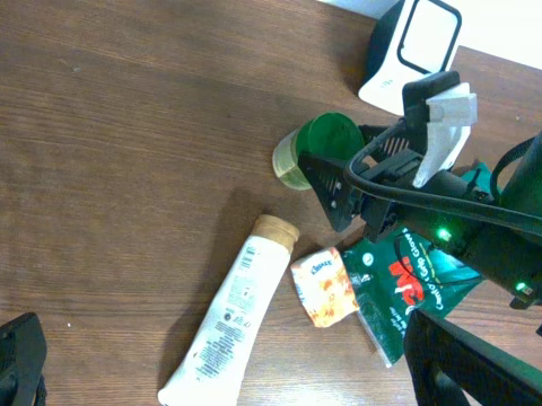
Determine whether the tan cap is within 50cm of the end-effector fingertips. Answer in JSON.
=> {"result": true}
